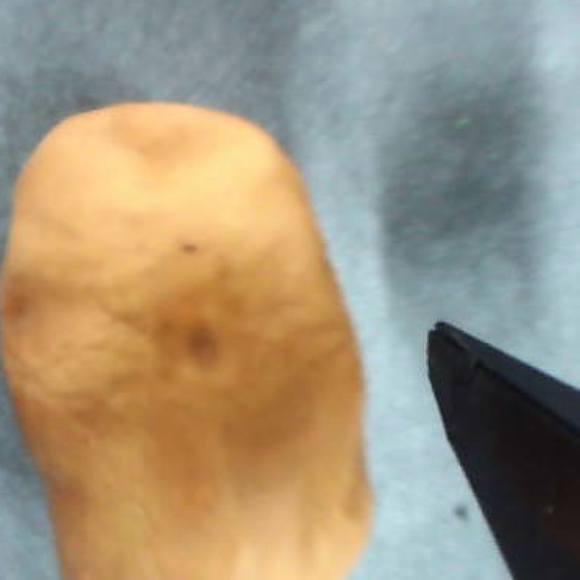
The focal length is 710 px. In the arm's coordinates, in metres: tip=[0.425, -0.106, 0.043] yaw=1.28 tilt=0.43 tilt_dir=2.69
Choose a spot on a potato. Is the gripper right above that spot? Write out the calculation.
Potato: at (178, 353)
Spot straight below the gripper: (192, 349)
Error right in the picture ≈ -0.004 m
Error up in the picture ≈ 0.002 m
Picture right, in the arm's axes = (cos(yaw), sin(yaw)) = (cos(1.28), sin(1.28)) = (0.287, 0.958)
Picture up, in the arm's axes = (-sin(yaw), cos(yaw)) = (-0.958, 0.287)
Move = error right · picture right + error up · picture up = -0.004 · (0.287, 0.958) + 0.002 · (-0.958, 0.287) = (-0.003, -0.003) m
Target = tip + move = (0.425, -0.106) + (-0.003, -0.003) = (0.422, -0.109) m
Distance to move = √((-0.003)² + (-0.003)²) = 0.004 m
Lined up (within 0.02 m)? 0.004 < 0.02, so yes
